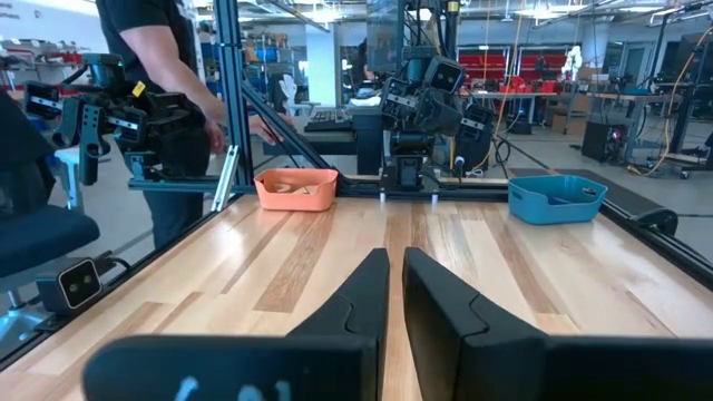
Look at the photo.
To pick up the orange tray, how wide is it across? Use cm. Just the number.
14.8

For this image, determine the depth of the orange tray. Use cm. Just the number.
74.0

